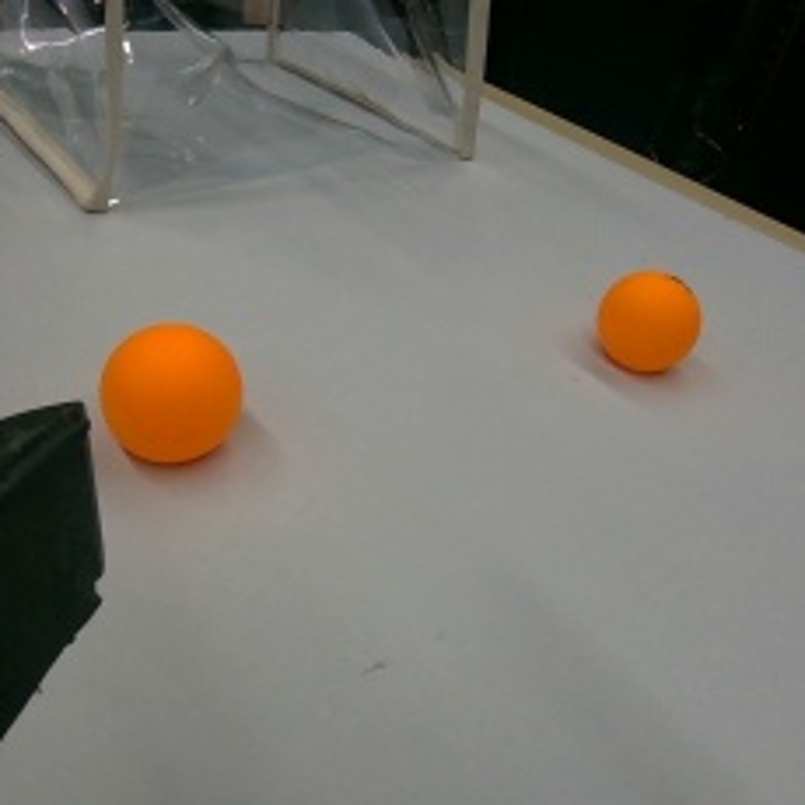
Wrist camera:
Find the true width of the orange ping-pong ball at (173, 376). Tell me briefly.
The estimated width of the orange ping-pong ball at (173, 376) is 3.7 cm.
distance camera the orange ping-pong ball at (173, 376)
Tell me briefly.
The range from the camera to the orange ping-pong ball at (173, 376) is 20.6 cm.
